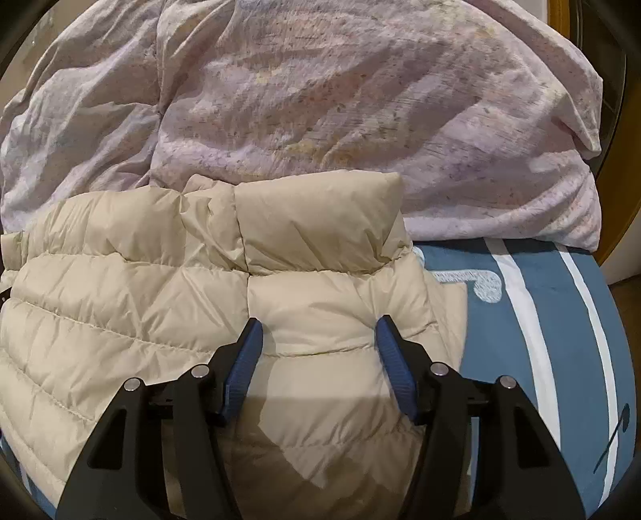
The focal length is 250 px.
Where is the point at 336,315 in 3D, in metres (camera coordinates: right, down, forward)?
(0.008, 0.027, 0.119)

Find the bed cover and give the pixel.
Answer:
[541,320]

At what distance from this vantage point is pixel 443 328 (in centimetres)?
11.7

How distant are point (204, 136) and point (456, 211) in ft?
0.723

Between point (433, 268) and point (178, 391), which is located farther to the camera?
point (433, 268)

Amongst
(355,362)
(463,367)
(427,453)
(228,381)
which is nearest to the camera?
(427,453)

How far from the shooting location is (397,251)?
0.137m

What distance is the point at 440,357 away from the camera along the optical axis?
0.101 m

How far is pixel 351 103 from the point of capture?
138mm

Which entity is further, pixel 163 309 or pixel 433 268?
pixel 433 268

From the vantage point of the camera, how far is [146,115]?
19.2cm

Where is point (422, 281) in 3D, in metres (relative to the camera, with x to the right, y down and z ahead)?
(0.055, 0.011, 0.124)

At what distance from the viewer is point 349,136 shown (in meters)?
0.155

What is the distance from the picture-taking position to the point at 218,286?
0.435 feet

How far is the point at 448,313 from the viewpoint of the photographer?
12.5 cm

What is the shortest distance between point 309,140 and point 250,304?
0.119 m

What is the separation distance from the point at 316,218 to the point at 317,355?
0.223ft

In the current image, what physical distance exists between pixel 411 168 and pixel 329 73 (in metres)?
0.089
